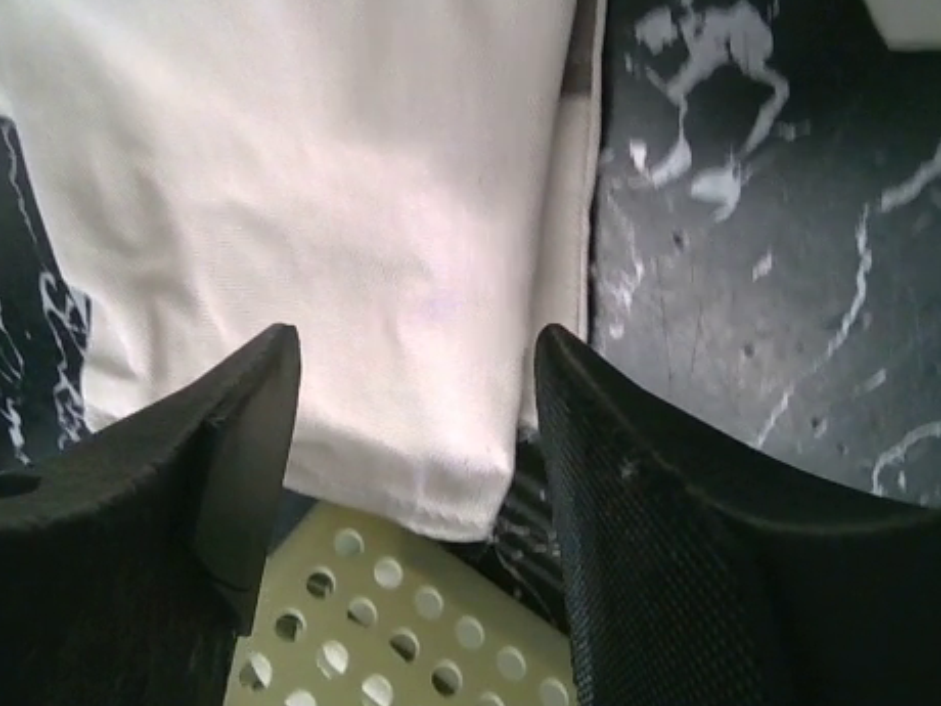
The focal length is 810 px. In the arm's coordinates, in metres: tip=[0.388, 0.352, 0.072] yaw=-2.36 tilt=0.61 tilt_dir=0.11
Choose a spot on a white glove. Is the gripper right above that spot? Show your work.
White glove: at (281, 91)
Spot straight below the gripper: (502, 249)
Error right in the picture ≈ -0.048 m
Error up in the picture ≈ 0.032 m
Picture right, in the arm's axes = (cos(yaw), sin(yaw)) = (cos(-2.36), sin(-2.36)) = (-0.710, -0.704)
Picture up, in the arm's axes = (-sin(yaw), cos(yaw)) = (0.704, -0.710)
Move = error right × picture right + error up × picture up = -0.048 × (-0.710, -0.704) + 0.032 × (0.704, -0.710) = (0.057, 0.011) m
Goal = tip + move = (0.388, 0.352) + (0.057, 0.011) = (0.445, 0.363) m
Length of the move = √(0.057² + 0.011²) = 0.058 m
Lined up (within 0.02 m)? 0.058 ≥ 0.02, so no
